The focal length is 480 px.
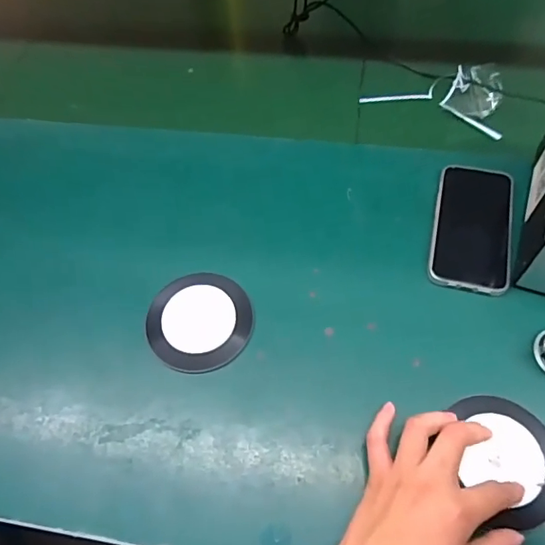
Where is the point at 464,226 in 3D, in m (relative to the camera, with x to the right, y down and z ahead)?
(0.194, -0.046, 0.488)

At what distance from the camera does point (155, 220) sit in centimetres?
55.2

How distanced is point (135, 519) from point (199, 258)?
10.16 inches

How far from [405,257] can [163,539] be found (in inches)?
13.01

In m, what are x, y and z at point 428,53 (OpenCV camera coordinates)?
(0.307, -0.432, 0.954)

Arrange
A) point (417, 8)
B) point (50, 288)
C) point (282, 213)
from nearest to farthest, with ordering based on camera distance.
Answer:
point (50, 288)
point (282, 213)
point (417, 8)

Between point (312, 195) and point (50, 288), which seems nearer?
point (50, 288)

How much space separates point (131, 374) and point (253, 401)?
0.376ft

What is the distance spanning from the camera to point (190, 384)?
0.434 metres

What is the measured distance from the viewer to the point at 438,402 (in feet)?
1.358

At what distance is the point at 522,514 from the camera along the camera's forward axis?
36.2cm

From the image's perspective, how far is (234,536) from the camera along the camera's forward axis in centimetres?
37.2

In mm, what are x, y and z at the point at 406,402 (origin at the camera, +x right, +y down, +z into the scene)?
(115, 112, 417)

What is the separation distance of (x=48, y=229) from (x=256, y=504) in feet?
1.175

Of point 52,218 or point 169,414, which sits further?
point 52,218

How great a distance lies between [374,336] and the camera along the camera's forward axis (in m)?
0.449

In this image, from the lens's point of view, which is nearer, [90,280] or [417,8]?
[90,280]

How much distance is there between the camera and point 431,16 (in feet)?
2.974

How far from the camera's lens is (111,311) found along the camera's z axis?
1.574 feet

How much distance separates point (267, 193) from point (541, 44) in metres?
0.708

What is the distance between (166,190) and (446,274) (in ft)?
1.077

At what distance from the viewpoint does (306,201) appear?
1.807 feet

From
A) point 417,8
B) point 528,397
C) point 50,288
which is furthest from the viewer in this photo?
point 417,8
